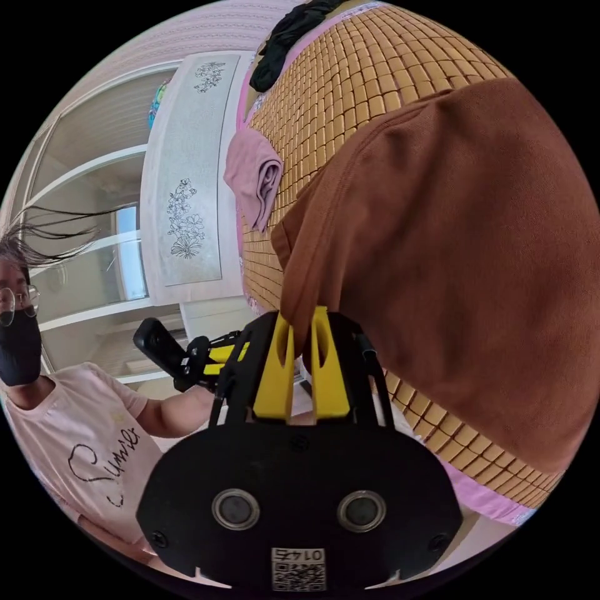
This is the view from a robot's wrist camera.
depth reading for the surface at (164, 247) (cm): 75.5
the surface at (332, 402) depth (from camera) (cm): 6.2
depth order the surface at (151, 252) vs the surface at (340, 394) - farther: surface at (151, 252)
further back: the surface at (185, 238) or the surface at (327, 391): surface at (185, 238)
